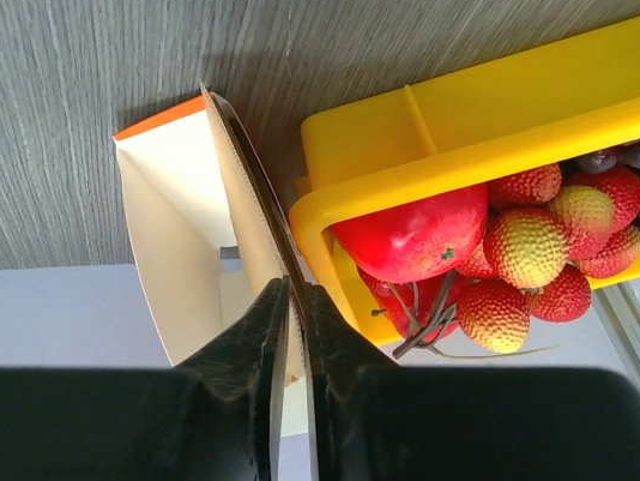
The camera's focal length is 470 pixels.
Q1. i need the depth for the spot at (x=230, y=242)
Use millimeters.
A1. I'd say 304 mm.

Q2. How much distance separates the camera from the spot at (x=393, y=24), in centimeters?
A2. The depth is 18.4 cm.

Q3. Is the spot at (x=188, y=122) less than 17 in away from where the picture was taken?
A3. Yes

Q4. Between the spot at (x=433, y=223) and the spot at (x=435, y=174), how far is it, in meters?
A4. Roughly 0.027 m.

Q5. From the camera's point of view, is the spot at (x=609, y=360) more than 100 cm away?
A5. No

